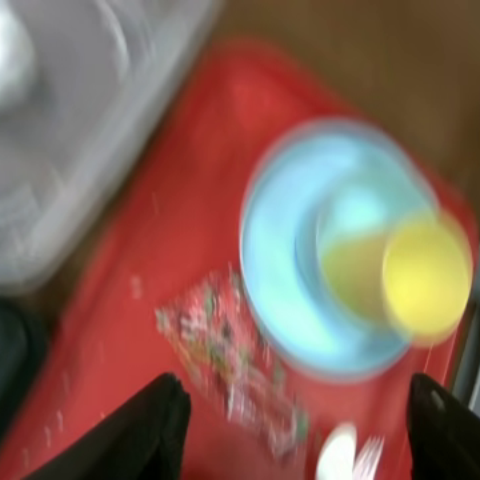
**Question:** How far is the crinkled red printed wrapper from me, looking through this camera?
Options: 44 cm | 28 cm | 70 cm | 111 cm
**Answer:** 28 cm

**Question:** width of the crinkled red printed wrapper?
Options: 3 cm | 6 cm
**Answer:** 6 cm

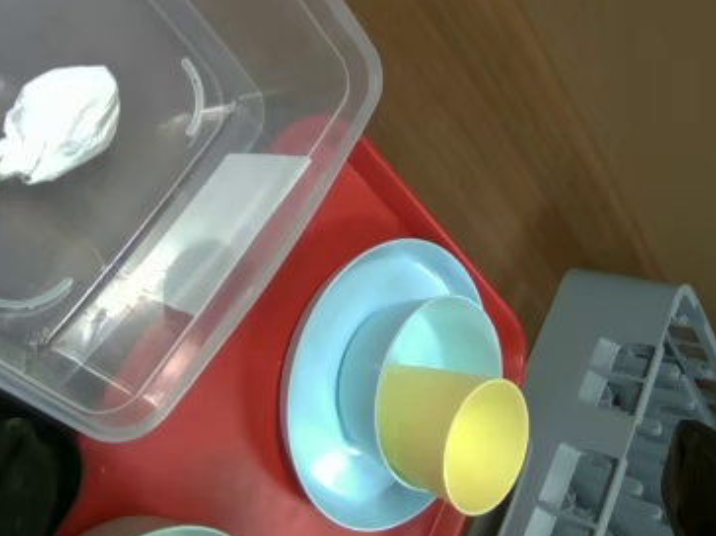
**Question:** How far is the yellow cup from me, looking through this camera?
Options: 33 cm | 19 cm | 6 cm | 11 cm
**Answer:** 33 cm

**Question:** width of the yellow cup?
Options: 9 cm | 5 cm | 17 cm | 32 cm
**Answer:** 9 cm

